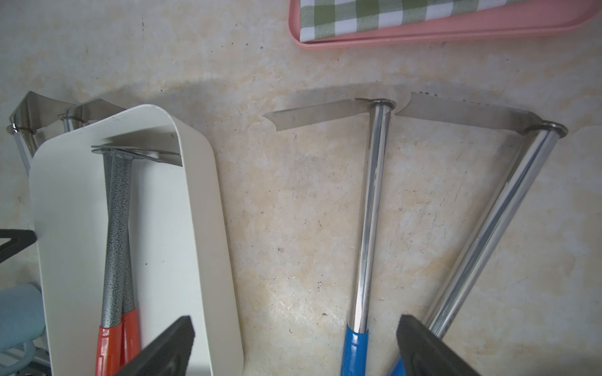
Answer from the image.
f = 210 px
From this vantage point, how far off is point (x=430, y=13)? Reply in plain English. Close to 22.3 cm.
Estimate the distance from the camera to point (x=468, y=269). Reply in plain English. It's roughly 20.6 cm from the lens.
In this image, is point (x=269, y=170) over 50 cm away from the camera? Return a boolean. false
Could you estimate how far point (x=239, y=69) is from the camera? Reply in plain English. Depth: 29.4 cm.
Estimate how far from the lens point (x=103, y=38) is. Reply in plain English. Close to 36.1 cm.
Quick check: how far is point (x=468, y=269) from point (x=239, y=69)? Reply in plain English. 35.1 cm or so.
Is point (x=50, y=279) more than 20 cm from where the picture was taken? Return a boolean. true
From the camera's point of view, is point (x=346, y=192) more than 57 cm away? Return a boolean. false
